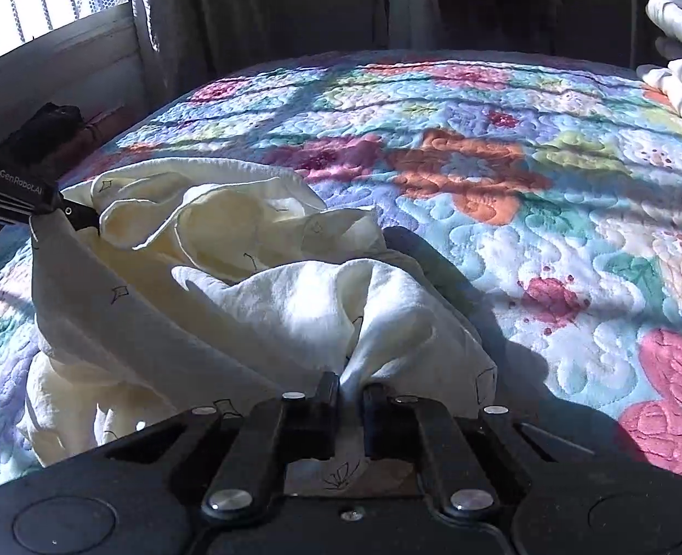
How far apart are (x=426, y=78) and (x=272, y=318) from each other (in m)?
0.63

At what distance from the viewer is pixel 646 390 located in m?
0.19

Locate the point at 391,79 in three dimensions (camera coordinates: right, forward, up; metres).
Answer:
(0.091, 0.688, 0.365)

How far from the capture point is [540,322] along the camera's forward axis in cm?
24.3

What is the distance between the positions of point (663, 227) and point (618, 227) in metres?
0.05

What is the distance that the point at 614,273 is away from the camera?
257mm

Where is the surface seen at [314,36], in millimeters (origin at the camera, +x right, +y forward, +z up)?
(-98, 1296, 872)

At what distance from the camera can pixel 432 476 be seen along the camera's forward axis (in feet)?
0.20

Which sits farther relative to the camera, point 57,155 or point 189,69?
point 189,69

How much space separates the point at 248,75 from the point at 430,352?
1002 mm

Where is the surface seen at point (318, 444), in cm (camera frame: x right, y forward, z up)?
(-0.6, 9.3, -4.0)

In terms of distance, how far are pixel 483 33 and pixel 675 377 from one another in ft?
3.74

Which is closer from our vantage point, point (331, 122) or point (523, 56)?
point (331, 122)

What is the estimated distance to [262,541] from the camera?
0.05 metres

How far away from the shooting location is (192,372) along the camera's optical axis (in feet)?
0.48

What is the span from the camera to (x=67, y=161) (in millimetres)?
713

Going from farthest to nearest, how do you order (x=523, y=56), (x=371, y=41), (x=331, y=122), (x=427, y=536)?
(x=371, y=41)
(x=523, y=56)
(x=331, y=122)
(x=427, y=536)

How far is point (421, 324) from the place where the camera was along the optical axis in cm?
13.8

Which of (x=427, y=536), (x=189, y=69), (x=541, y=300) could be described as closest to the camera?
(x=427, y=536)

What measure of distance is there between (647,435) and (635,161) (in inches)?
13.48

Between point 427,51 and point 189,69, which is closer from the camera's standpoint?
point 427,51

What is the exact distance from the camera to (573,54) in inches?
37.78

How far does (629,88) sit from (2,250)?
114.4 cm
